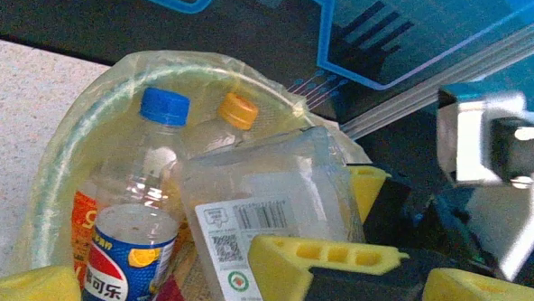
Question: Would the yellow-green bag liner located at (66, 147) remain out ahead of the end effector after it moves 4.1 cm forward?
Answer: Yes

Question: Say whether the arm needs to shift left or right to align with the yellow-green bag liner located at (66, 147).
Answer: left

